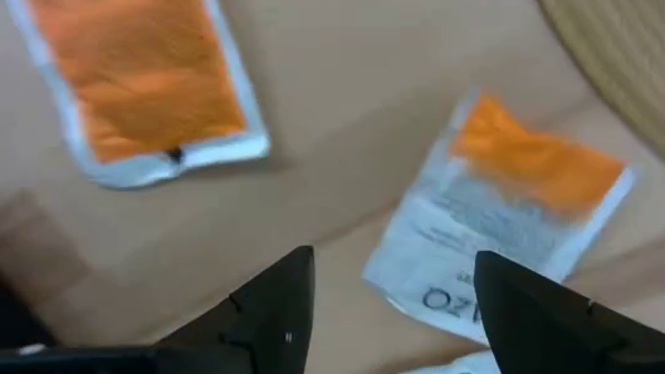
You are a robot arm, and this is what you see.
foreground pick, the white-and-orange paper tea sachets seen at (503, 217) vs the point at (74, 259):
The white-and-orange paper tea sachets seen at (503, 217).
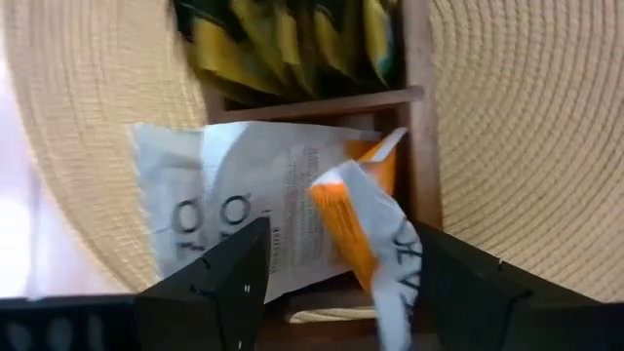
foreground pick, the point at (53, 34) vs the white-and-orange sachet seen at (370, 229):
The white-and-orange sachet seen at (370, 229).
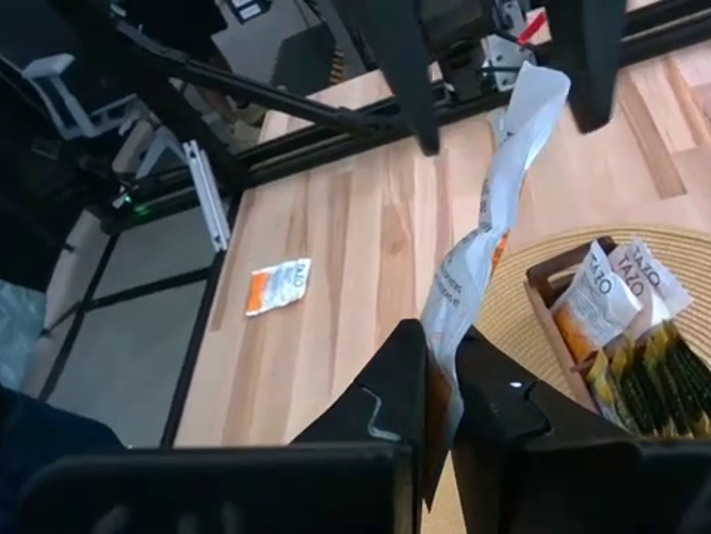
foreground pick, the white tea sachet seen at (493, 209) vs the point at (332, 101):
The white tea sachet seen at (493, 209).
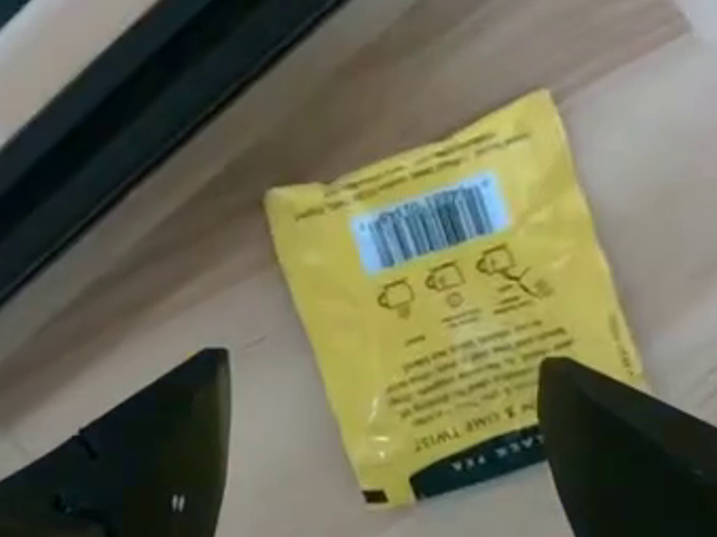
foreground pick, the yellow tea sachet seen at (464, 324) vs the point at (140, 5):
The point at (140, 5).
